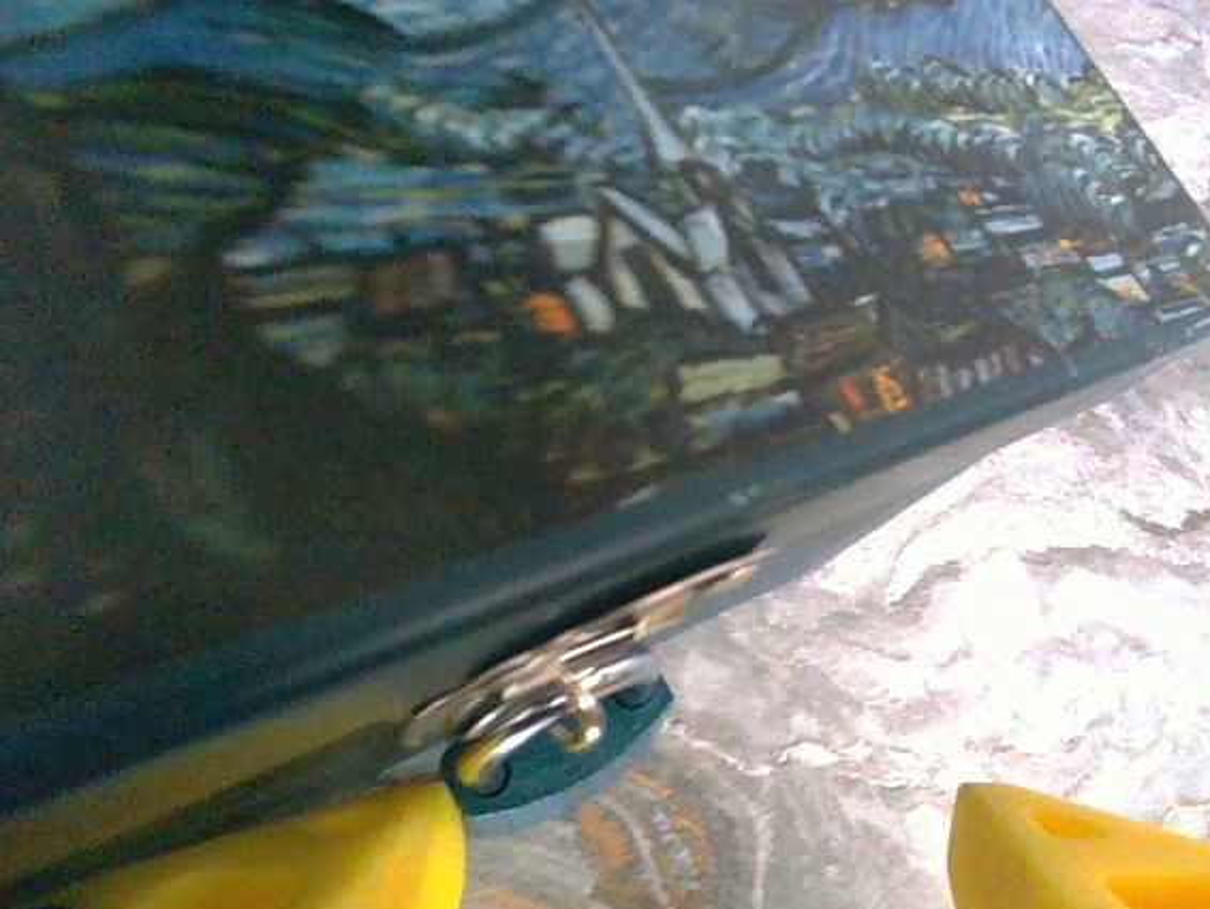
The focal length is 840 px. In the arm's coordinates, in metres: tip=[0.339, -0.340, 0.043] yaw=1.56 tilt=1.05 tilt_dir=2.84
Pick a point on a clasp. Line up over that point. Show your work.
Clasp: pixel (586, 661)
Spot straight below the gripper: (628, 859)
Offset right in the picture: about -0.021 m
Offset up in the picture: about 0.011 m
Picture right, in the arm's axes = (cos(yaw), sin(yaw)) = (cos(1.56), sin(1.56)) = (0.011, 1.000)
Picture up, in the arm's axes = (-sin(yaw), cos(yaw)) = (-1.000, 0.011)
Move = offset right * picture right + offset up * picture up = -0.021 * (0.011, 1.000) + 0.011 * (-1.000, 0.011) = (-0.011, -0.021) m
Target = tip + move = (0.339, -0.340) + (-0.011, -0.021) = (0.328, -0.361) m
Distance to move = sqrt((-0.011)^2 + (-0.021)^2) = 0.024 m
Lined up to begin with (within 0.02 m)? 0.024 >= 0.02, so no
